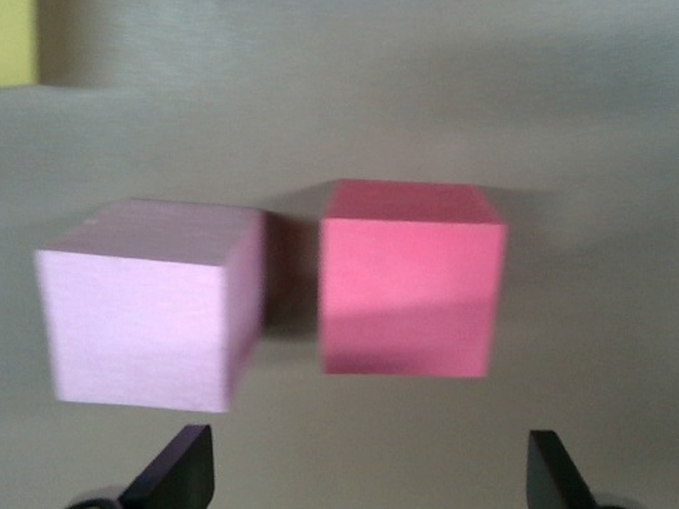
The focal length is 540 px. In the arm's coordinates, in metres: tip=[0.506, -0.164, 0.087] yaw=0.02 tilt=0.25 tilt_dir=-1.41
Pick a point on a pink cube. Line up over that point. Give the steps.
Pink cube: pixel (145, 306)
Going straight down, the gripper lands at: (374, 321)
Gap right in the picture: about -0.075 m
Gap up in the picture: about 0.040 m
Picture right, in the arm's axes = (cos(yaw), sin(yaw)) = (cos(0.02), sin(0.02)) = (1.000, 0.020)
Picture up, in the arm's axes = (-sin(yaw), cos(yaw)) = (-0.020, 1.000)
Move = gap right * picture right + gap up * picture up = -0.075 * (1.000, 0.020) + 0.040 * (-0.020, 1.000) = (-0.076, 0.038) m
Goal = tip + move = (0.506, -0.164) + (-0.076, 0.038) = (0.430, -0.126) m
Distance to move = sqrt((-0.076)^2 + 0.038^2) = 0.085 m
Lined up before the move (within 0.02 m)? 0.085 >= 0.02, so no
